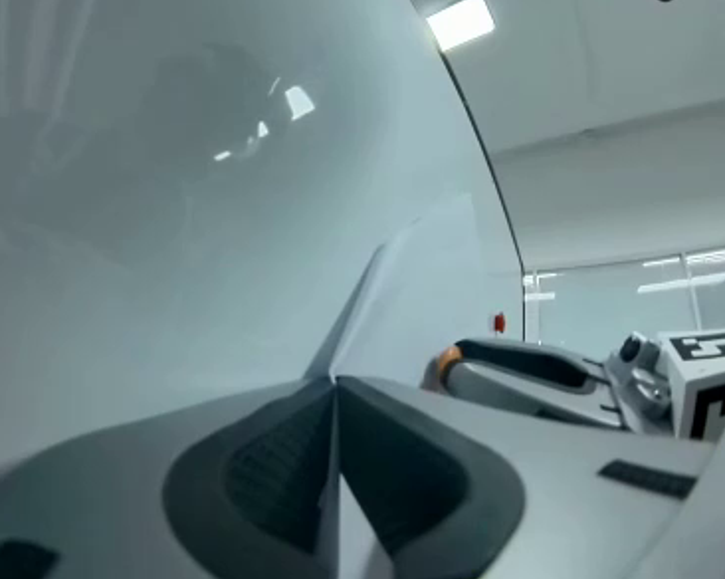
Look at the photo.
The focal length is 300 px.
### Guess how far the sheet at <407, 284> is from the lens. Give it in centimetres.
18 centimetres

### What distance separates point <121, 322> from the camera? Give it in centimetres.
6 centimetres

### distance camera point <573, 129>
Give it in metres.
1.90 metres

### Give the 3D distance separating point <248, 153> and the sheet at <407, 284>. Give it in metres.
0.12 metres

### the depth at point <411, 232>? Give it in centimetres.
19 centimetres

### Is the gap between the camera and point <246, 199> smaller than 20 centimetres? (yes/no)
yes

